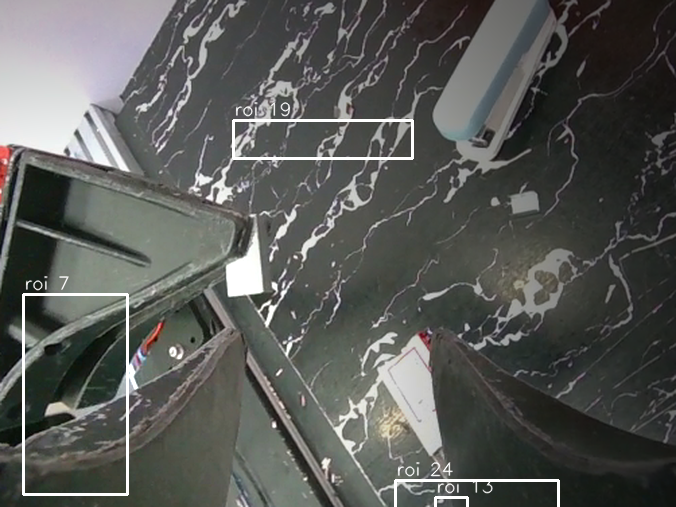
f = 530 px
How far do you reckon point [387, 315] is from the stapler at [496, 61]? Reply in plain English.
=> 7.1 inches or so.
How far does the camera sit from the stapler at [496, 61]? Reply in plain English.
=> 12.2 inches or so.
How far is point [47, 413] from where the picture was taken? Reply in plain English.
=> Looks like 8.5 inches.
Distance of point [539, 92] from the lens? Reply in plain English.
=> I'd say 13.3 inches.
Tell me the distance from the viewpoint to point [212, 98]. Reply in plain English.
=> Around 21.5 inches.
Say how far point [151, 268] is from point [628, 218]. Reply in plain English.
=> My estimate is 10.1 inches.
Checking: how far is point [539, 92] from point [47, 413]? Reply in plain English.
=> I'd say 12.8 inches.
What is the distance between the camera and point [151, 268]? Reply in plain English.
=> I'd say 6.8 inches.
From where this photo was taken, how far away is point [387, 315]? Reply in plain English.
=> Roughly 14.8 inches.
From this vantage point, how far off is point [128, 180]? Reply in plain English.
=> Its depth is about 6.9 inches.
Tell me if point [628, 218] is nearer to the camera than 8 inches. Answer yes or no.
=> no
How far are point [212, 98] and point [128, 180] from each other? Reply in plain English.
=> Somewhere around 15.7 inches.
